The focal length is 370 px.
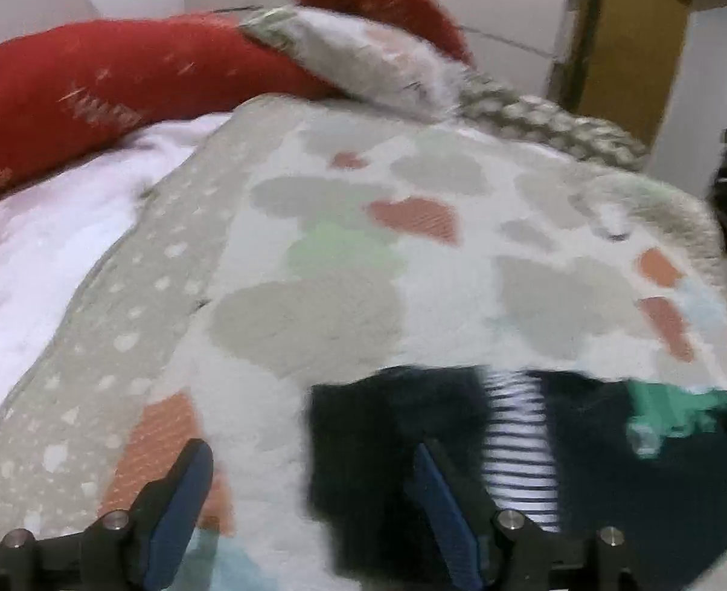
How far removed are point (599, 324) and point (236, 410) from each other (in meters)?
0.302

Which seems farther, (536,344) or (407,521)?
(536,344)

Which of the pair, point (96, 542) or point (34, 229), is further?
point (34, 229)

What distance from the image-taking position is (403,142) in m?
0.488

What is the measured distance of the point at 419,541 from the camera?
0.455 ft

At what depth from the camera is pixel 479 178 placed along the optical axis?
1.467 ft

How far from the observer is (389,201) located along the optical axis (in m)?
0.374

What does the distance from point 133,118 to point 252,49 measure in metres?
0.230

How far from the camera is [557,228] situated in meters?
0.400

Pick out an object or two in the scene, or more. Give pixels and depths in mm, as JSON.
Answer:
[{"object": "patchwork quilt", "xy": [317, 315], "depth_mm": 244}]

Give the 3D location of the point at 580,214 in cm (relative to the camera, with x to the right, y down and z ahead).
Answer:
(29.9, -11.9, 44.0)

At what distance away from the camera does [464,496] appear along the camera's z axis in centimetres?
8.2

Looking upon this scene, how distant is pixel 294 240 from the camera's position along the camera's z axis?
303 millimetres

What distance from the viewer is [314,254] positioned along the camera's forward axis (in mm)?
292

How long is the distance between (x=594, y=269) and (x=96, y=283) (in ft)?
1.535

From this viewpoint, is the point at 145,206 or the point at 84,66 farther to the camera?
the point at 84,66

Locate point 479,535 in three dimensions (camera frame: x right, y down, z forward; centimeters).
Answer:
(2.8, 5.2, 6.7)

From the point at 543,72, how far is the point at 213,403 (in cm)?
230.0
